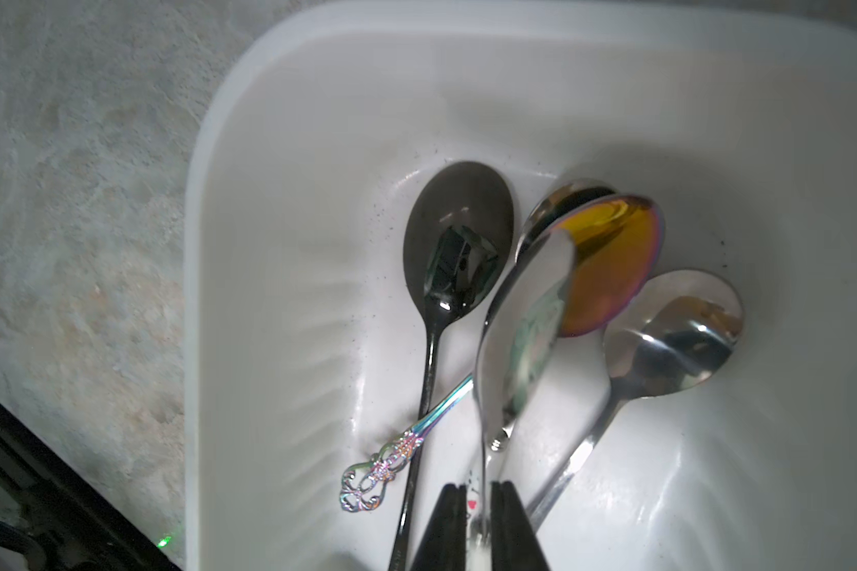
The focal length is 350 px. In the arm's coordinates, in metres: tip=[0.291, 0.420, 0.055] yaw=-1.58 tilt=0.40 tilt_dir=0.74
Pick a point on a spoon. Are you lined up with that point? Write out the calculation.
Spoon: at (669, 340)
Going straight down, the gripper lands at: (491, 451)
Offset right in the image ≈ 0.055 m
Offset up in the image ≈ 0.038 m
Image right, in the arm's axes = (cos(yaw), sin(yaw)) = (cos(-1.58), sin(-1.58)) = (-0.009, -1.000)
Image up, in the arm's axes = (-sin(yaw), cos(yaw)) = (1.000, -0.009)
Move = offset right × image right + offset up × image up = 0.055 × (-0.009, -1.000) + 0.038 × (1.000, -0.009) = (0.038, -0.055) m
Goal = tip + move = (0.291, 0.420) + (0.038, -0.055) = (0.329, 0.365) m
Length of the move = √(0.038² + (-0.055)²) = 0.067 m
Lined up (within 0.02 m)? 0.067 ≥ 0.02, so no
